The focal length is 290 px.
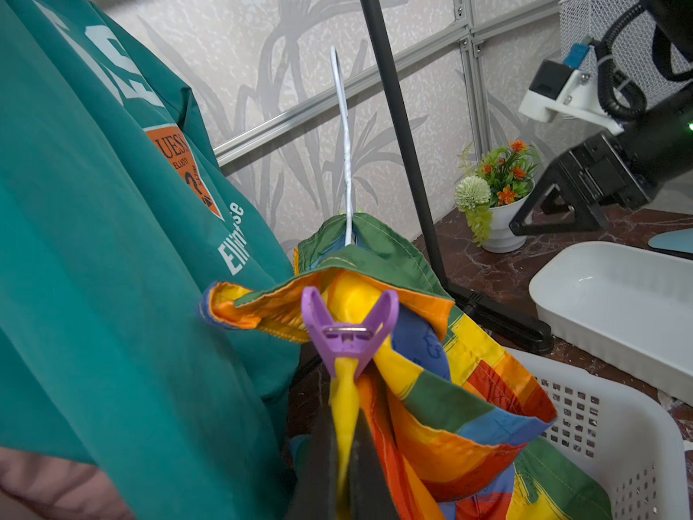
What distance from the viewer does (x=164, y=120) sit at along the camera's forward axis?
0.946 feet

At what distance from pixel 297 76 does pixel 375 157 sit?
0.779 ft

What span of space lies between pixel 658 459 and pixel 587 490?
0.10 metres

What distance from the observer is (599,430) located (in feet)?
0.95

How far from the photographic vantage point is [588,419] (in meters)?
0.29

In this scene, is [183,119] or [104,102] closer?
[104,102]

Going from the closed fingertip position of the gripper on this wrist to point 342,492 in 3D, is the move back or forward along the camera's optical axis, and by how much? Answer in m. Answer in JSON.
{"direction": "back", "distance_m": 0.030}

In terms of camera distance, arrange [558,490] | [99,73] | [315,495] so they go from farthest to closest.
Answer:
[558,490] > [99,73] > [315,495]

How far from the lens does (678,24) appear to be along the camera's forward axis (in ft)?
0.63

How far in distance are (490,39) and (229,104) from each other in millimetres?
610

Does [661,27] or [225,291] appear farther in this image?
[661,27]

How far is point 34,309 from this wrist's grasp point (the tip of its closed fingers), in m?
0.12

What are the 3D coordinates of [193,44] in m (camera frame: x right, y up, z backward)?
(-0.253, 0.334, -0.484)

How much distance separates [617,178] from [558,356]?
0.917ft

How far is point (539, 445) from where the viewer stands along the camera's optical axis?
0.33m

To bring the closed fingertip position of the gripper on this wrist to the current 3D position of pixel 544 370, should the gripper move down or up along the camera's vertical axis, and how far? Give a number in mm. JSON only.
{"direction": "down", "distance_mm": 60}

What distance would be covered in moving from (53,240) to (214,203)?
0.21 metres

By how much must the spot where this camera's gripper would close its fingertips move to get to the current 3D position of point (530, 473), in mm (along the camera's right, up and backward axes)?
(202, -169, -224)

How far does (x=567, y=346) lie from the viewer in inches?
16.53

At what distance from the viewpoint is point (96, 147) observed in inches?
6.11

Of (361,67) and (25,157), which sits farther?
(361,67)

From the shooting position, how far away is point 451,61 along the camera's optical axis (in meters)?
0.72

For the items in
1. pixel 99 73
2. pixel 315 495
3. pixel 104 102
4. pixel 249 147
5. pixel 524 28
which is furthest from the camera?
pixel 524 28

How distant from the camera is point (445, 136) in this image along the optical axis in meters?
0.79

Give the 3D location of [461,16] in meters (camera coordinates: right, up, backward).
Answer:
(0.270, 0.536, -0.681)

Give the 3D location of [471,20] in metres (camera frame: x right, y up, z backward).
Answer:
(0.296, 0.528, -0.682)

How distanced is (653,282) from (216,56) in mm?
763
